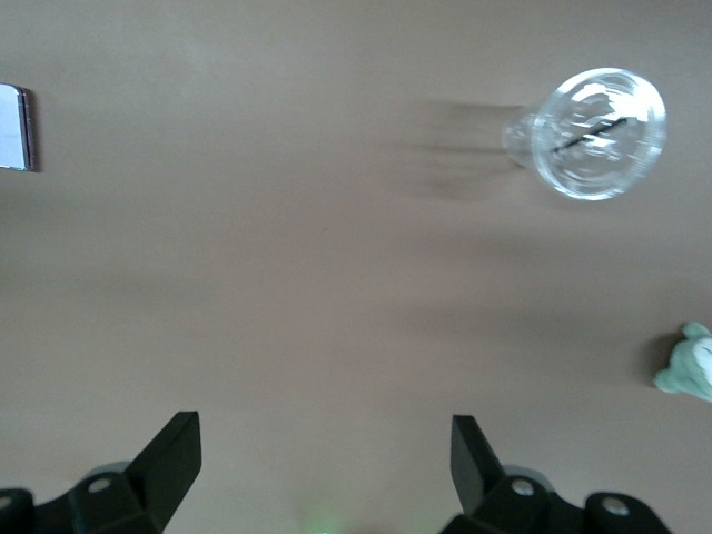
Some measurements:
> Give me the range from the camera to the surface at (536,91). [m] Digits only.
0.452
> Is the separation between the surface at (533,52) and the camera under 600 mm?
Yes.
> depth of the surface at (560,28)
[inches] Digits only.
17.1
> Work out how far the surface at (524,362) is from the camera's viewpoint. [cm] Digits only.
54.4
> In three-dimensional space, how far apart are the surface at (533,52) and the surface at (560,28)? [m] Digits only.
0.034
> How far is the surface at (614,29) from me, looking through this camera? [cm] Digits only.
43.4
